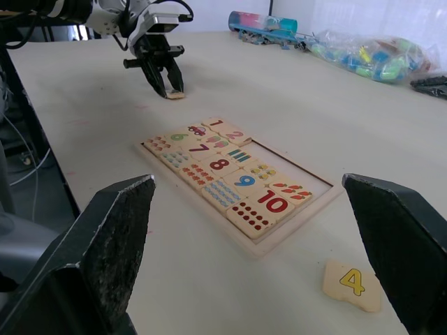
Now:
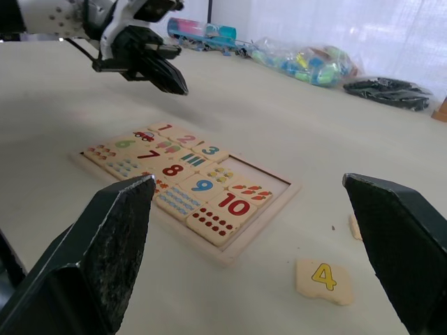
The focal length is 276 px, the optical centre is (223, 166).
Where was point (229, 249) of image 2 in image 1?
[262, 243]
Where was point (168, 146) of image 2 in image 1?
[217, 141]
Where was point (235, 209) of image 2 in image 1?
[272, 206]
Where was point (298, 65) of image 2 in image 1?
[360, 59]
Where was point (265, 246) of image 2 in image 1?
[297, 244]
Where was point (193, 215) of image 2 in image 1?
[233, 208]
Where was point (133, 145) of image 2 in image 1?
[186, 138]
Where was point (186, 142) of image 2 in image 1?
[234, 138]
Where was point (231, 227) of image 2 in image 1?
[267, 222]
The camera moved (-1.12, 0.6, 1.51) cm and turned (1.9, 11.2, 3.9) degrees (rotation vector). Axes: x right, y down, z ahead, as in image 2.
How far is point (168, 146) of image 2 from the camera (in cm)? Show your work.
Same point in image 1: (217, 141)
Lens distortion: small
Corrected for the turn = (217, 141) rotated by (-1.9, -11.2, -3.9) degrees = (161, 152)
Parallax in x = 161 - 168 = -7 px, too small to triangulate
Estimated depth ≈ 30.5 cm
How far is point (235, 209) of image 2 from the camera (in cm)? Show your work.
Same point in image 1: (272, 206)
Lens distortion: small
Corrected for the turn = (272, 206) rotated by (-1.9, -11.2, -3.9) degrees = (221, 213)
Parallax in x = 221 - 235 = -14 px
Pixels from centre = 221 - 223 = -2 px
Depth = (focal length * move right - pixels from centre * move ahead) / parallax = (276 * (-1.12) - (-2) * 1.51) / (-14) = (-309.12 - (-3.02)) / (-14) = -306.1 / (-14) = 21.9 cm
